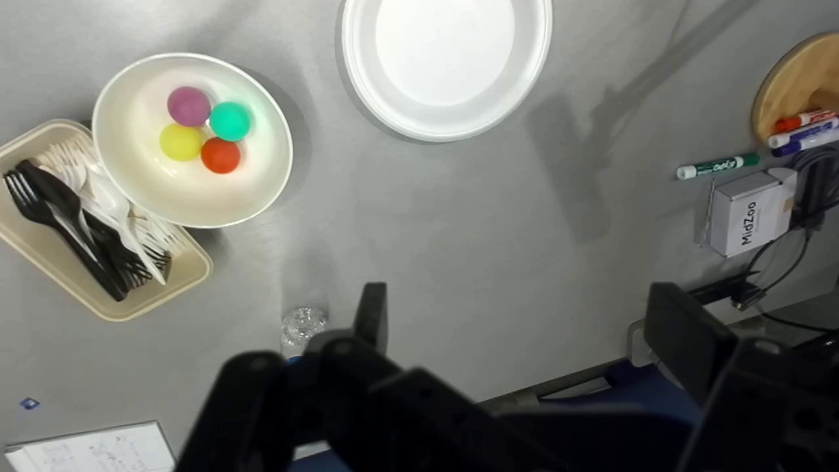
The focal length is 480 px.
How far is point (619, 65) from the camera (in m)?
0.576
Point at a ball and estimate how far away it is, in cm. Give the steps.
Location: (189, 106)
Opposite edges: (179, 124), (197, 88)
Apparent span = sqrt((197 - 179)**2 + (124 - 88)**2) = 40 px
Actual span ~ 3.9 cm
Distance from the camera = focal length * actual span / apparent span = 480 * 3.9 / 40 = 46.8 cm
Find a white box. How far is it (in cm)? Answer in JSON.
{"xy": [751, 213], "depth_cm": 68.6}
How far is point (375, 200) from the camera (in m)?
0.604
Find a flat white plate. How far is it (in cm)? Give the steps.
Location: (445, 52)
Opposite edges: (343, 71), (541, 71)
Apparent span = 541 - 343 = 198 px
Actual span ~ 21.9 cm
Distance from the camera = focal length * actual span / apparent span = 480 * 21.9 / 198 = 53.1 cm
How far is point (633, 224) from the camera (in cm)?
70.7
